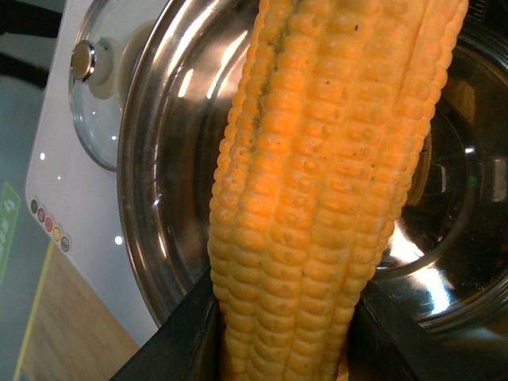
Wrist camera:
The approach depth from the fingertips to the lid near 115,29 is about 368 millimetres.
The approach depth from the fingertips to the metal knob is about 278 millimetres.
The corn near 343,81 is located 59 millimetres from the end effector's fingertips.
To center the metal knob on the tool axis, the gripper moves 180 millimetres left and 27 millimetres up.
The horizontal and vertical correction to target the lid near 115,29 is 183 millimetres left and 52 millimetres up.
